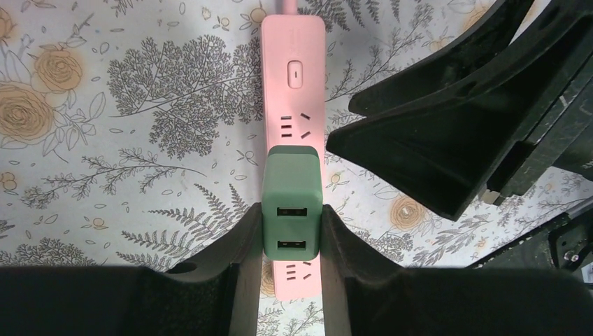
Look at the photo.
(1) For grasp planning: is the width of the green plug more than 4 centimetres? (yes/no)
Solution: no
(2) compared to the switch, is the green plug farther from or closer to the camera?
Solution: closer
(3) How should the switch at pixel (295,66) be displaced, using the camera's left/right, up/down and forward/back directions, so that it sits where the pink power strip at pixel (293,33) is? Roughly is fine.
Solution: left 0 centimetres, up 2 centimetres, back 1 centimetre
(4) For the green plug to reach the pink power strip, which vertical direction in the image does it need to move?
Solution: up
